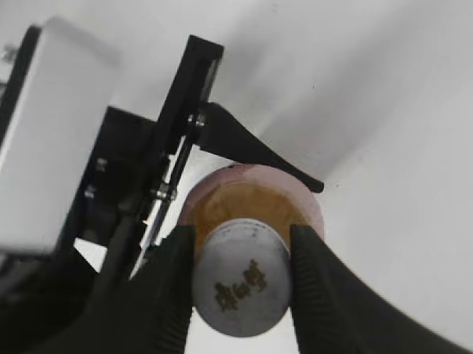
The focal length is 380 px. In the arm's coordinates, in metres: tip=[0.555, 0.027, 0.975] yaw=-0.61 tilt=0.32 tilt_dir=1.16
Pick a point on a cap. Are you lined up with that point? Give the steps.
Cap: pixel (241, 277)
Where the gripper would land: (243, 254)
Error right in the image ≈ 0.000 m
Error up in the image ≈ 0.000 m
Image right, in the arm's axes = (cos(yaw), sin(yaw)) = (cos(-0.61), sin(-0.61)) = (0.820, -0.573)
Image up, in the arm's axes = (-sin(yaw), cos(yaw)) = (0.573, 0.820)
Move = error right × image right + error up × image up = 0.000 × (0.820, -0.573) + 0.000 × (0.573, 0.820) = (0.000, 0.000) m
Goal = tip + move = (0.555, 0.027) + (0.000, 0.000) = (0.555, 0.027) m
Distance to move = √(0.000² + 0.000²) = 0.000 m
Lined up (within 0.02 m)? 0.000 < 0.02, so yes
